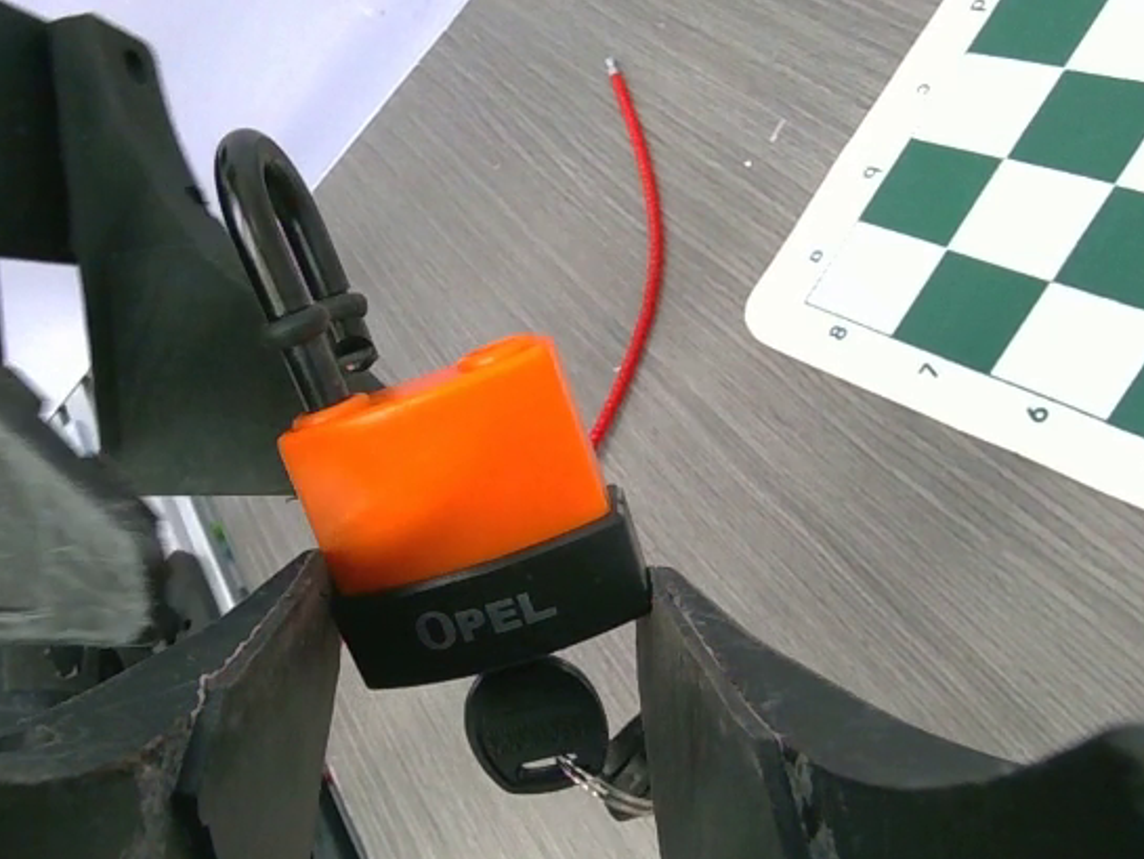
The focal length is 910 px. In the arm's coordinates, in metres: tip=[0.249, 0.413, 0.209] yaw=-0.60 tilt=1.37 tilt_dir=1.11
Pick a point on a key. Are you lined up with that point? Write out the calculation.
Key: at (538, 719)
Spot straight below the gripper: (489, 584)
Gap right in the picture ≈ 0.004 m
Gap up in the picture ≈ -0.022 m
Picture right, in the arm's axes = (cos(yaw), sin(yaw)) = (cos(-0.60), sin(-0.60)) = (0.825, -0.565)
Picture up, in the arm's axes = (-sin(yaw), cos(yaw)) = (0.565, 0.825)
Move = gap right · picture right + gap up · picture up = 0.004 · (0.825, -0.565) + (-0.022) · (0.565, 0.825) = (-0.009, -0.020) m
New position = tip + move = (0.249, 0.413) + (-0.009, -0.020) = (0.240, 0.393) m
Length of the move = √((-0.009)² + (-0.020)²) = 0.022 m
Lined up (within 0.02 m)? 0.022 ≥ 0.02, so no
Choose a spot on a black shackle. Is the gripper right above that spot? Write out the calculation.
Black shackle: at (315, 311)
Spot straight below the gripper: (489, 584)
Gap right in the picture ≈ -0.002 m
Gap up in the picture ≈ 0.030 m
Picture right, in the arm's axes = (cos(yaw), sin(yaw)) = (cos(-0.60), sin(-0.60)) = (0.825, -0.565)
Picture up, in the arm's axes = (-sin(yaw), cos(yaw)) = (0.565, 0.825)
Move = gap right · picture right + gap up · picture up = -0.002 · (0.825, -0.565) + 0.030 · (0.565, 0.825) = (0.015, 0.026) m
New position = tip + move = (0.249, 0.413) + (0.015, 0.026) = (0.264, 0.439) m
Length of the move = √(0.015² + 0.026²) = 0.030 m
Lined up (within 0.02 m)? 0.030 ≥ 0.02, so no
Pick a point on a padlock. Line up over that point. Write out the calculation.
Padlock: at (462, 509)
Spot straight below the gripper: (489, 584)
Gap right in the picture ≈ 0.011 m (measured in the arm's xy plane; from this camera angle, the point appears left of the landing spot)
Gap up in the picture ≈ 0.002 m
Picture right, in the arm's axes = (cos(yaw), sin(yaw)) = (cos(-0.60), sin(-0.60)) = (0.825, -0.565)
Picture up, in the arm's axes = (-sin(yaw), cos(yaw)) = (0.565, 0.825)
Move = gap right · picture right + gap up · picture up = 0.011 · (0.825, -0.565) + 0.002 · (0.565, 0.825) = (0.010, -0.005) m
New position = tip + move = (0.249, 0.413) + (0.010, -0.005) = (0.259, 0.408) m
Length of the move = √(0.010² + (-0.005)²) = 0.011 m
Lined up to begin with (within 0.02 m)? 0.011 < 0.02, so yes
